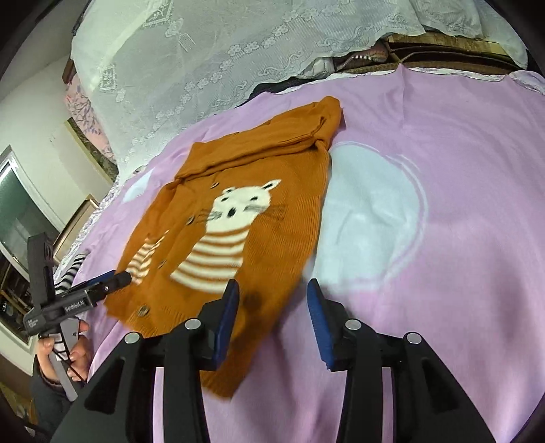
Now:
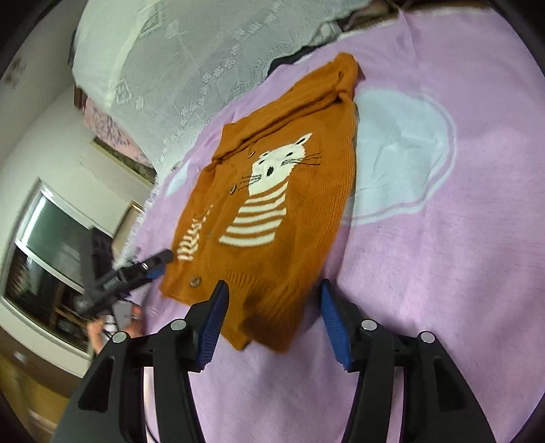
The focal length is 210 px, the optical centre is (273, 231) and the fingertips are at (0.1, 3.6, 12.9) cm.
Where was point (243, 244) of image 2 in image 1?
[194, 287]
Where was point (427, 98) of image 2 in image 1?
[405, 168]
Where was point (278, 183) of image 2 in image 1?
[238, 228]
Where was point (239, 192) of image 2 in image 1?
[197, 225]
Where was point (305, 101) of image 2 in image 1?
[280, 142]
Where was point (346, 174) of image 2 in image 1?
[309, 238]
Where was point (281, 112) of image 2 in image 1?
[253, 147]
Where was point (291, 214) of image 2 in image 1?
[248, 268]
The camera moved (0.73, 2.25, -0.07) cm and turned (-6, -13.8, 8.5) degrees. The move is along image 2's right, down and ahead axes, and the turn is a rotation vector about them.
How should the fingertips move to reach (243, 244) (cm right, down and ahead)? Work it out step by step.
Same point in image 1: (194, 287)
Lens distortion: too large to triangulate
Estimated depth: about 17.0 cm
Right of the camera = (x - centre x) * depth / focal length = (243 - 273) * 17.0 / 210 = -2.4 cm
Down from the camera = (y - centre y) * depth / focal length = (244 - 231) * 17.0 / 210 = 1.1 cm
From the fingertips = (right, down, depth) - fingertips = (-2.4, 1.1, 17.0) - (0.1, 3.6, 12.9) = (-2.5, -2.5, 4.1) cm
Between the fingers? no
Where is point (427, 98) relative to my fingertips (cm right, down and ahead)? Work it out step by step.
Same point in image 1: (405, 168)
Lens distortion: too large to triangulate
Estimated depth: about 11.1 cm
Right of the camera: about 12.6 cm
Down from the camera: about -10.9 cm
From the fingertips = (right, down, depth) - fingertips = (12.6, -10.9, 11.1) - (0.1, 3.6, 12.9) = (12.5, -14.5, -1.8) cm
Between the fingers? no
